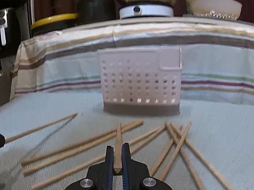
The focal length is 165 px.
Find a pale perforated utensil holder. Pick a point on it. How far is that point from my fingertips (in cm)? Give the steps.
Where the fingertips would meet: pixel (117, 155), depth ≈ 12.9 cm
Pale perforated utensil holder: pixel (139, 79), depth ≈ 34.1 cm
Ahead = object depth - fingertip depth = 34.1 - 12.9 = 21.2 cm
Right of the fingertips ≈ 4.7 cm
Down from the fingertips ≈ -10.1 cm
Distance = √(ahead² + right² + down²) = √(21.2² + 4.7² + (-10.1)²) = 23.9 cm
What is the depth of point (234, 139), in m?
0.237
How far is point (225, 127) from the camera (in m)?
0.277
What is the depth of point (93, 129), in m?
0.319
